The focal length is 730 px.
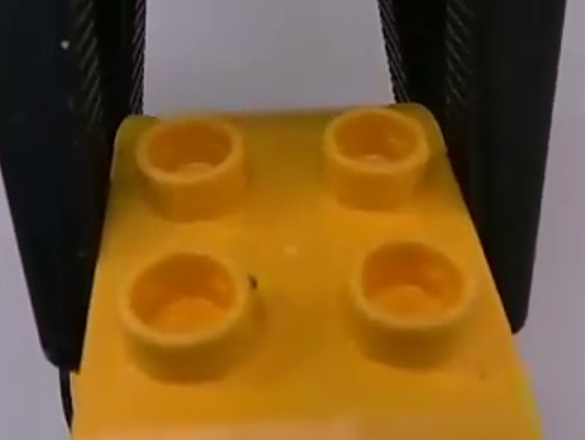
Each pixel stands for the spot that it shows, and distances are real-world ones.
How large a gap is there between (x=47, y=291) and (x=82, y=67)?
0.066 feet

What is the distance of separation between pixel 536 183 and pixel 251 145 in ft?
0.093

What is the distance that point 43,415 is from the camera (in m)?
0.118

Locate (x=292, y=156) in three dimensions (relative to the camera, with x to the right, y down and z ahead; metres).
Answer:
(0.000, -0.006, 0.074)

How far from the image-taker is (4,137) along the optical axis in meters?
0.061

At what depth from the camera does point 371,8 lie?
20.1 centimetres

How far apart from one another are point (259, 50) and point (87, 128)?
12.8cm

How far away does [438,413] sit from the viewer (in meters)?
0.053

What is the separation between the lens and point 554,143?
162 millimetres

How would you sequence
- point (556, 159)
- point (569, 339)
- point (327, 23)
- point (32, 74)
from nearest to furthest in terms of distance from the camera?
point (32, 74) < point (569, 339) < point (556, 159) < point (327, 23)

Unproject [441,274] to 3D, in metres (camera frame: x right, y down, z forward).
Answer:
(0.013, 0.005, 0.062)

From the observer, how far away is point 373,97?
6.85 inches

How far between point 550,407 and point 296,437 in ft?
0.259

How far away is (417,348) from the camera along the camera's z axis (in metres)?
0.055

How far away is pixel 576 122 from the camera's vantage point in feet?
0.546

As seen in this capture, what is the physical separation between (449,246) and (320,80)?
121mm

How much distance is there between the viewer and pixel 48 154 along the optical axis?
6.2 centimetres

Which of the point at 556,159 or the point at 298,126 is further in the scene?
the point at 556,159

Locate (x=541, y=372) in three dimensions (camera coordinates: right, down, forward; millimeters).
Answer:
(42, 26, 122)

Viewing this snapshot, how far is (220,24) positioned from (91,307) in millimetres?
147

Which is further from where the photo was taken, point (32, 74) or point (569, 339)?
point (569, 339)

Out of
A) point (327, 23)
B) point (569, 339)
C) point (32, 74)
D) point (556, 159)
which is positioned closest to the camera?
point (32, 74)
